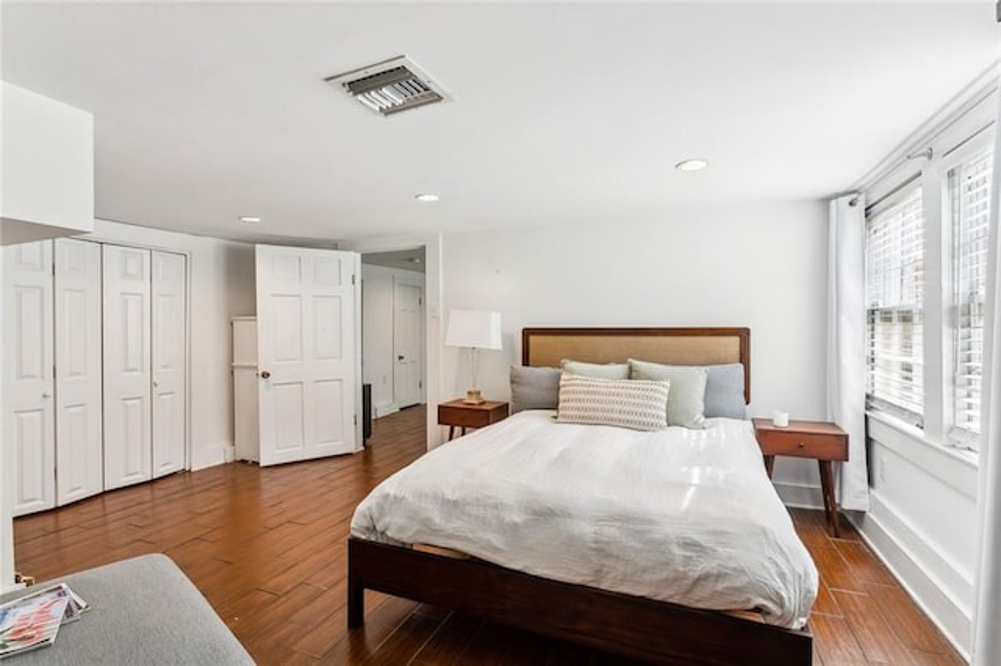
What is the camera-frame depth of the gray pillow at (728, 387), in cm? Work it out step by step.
Edges: (726, 364), (726, 418)
Actual size across the view ~ 37.8 cm
Size in pixels = 418 - 364 = 54 px
Focal length ~ 490 px
Depth = focal length * actual size / size in pixels = 490 * 37.8 / 54 = 343.0 cm
